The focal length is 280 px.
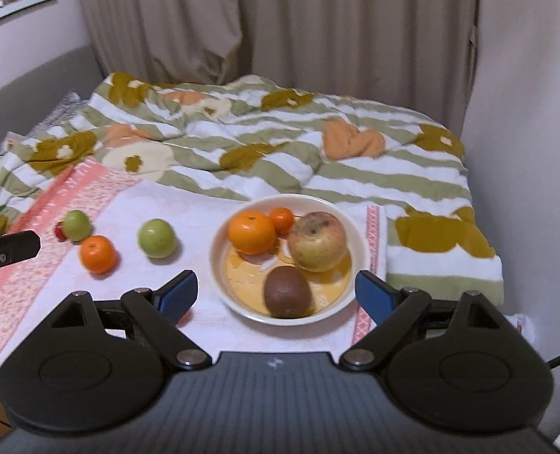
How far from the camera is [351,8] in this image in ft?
3.194

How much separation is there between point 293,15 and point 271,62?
0.278 metres

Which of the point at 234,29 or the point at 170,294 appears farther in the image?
the point at 234,29

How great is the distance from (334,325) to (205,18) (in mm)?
1402

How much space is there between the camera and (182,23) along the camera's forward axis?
3.661ft

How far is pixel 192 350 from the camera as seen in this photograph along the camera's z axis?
0.206ft

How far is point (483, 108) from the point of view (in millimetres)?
857

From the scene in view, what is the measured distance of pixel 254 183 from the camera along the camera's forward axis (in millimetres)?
718

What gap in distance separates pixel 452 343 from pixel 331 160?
84.5cm

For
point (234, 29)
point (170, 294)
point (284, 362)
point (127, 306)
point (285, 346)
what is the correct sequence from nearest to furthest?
point (284, 362) → point (127, 306) → point (170, 294) → point (285, 346) → point (234, 29)

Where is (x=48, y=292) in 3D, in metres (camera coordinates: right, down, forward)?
(-0.360, 0.111, 0.330)

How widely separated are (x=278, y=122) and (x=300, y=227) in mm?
776

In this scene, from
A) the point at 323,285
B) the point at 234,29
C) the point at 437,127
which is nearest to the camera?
the point at 323,285

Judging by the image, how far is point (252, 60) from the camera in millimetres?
1292

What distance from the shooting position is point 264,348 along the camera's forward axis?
11.65 inches

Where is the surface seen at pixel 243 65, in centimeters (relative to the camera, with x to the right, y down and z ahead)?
(-18.7, -84.5, 131.8)

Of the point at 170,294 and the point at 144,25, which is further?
the point at 144,25

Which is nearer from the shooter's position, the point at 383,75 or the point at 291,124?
the point at 291,124

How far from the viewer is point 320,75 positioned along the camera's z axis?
129.7 centimetres

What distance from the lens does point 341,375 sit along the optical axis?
54mm

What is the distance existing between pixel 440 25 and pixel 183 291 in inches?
56.70

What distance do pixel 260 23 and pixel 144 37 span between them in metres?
0.697

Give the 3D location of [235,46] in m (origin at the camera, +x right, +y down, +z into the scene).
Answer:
(-0.208, -0.848, 1.145)
